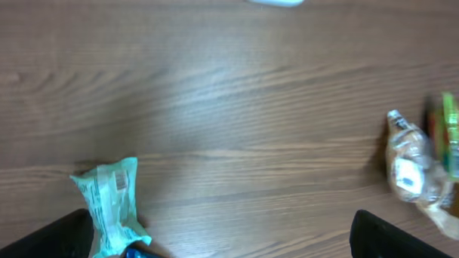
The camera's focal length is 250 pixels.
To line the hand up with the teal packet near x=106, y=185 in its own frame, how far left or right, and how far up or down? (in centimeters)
left by 14.4 cm and down by 12.2 cm
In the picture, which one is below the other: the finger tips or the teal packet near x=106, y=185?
the finger tips
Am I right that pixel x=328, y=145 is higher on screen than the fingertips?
yes
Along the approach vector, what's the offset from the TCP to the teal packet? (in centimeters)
18.3 cm
